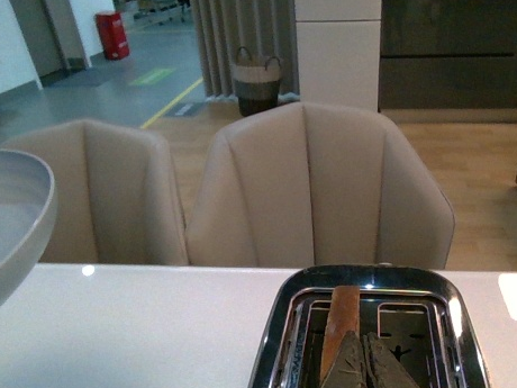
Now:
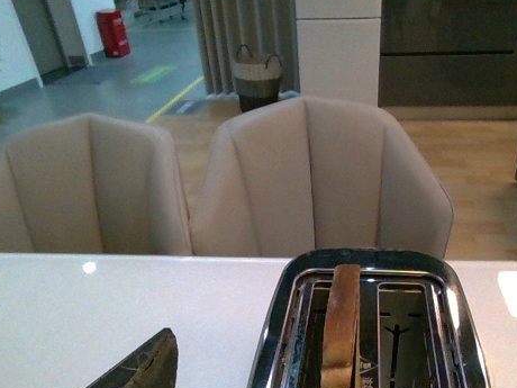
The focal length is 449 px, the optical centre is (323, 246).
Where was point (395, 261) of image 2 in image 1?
[396, 279]
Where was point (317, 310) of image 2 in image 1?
[315, 331]
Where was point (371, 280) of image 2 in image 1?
[371, 300]
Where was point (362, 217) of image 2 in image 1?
[362, 225]
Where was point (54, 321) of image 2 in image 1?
[46, 333]
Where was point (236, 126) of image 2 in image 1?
[234, 132]
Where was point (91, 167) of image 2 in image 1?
[86, 173]
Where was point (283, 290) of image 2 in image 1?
[280, 311]
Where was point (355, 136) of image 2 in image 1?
[355, 142]
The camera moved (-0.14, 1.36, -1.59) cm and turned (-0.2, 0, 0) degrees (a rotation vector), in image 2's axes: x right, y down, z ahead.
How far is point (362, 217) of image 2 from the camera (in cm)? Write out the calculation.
Same point in image 1: (362, 225)
Lens distortion: small
Corrected for the turn = (362, 225) rotated by (0.2, 0, 0) degrees = (362, 223)
Disparity in y = 223 − 217 = 6 px, too small to triangulate
Depth by eye ≈ 92.8 cm
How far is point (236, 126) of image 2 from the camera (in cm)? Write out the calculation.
Same point in image 1: (234, 132)
Lens distortion: small
Corrected for the turn = (234, 132) rotated by (0.2, 0, 0) degrees = (234, 130)
Disparity in y = 130 − 126 = 4 px, too small to triangulate
Depth by eye ≈ 84.9 cm
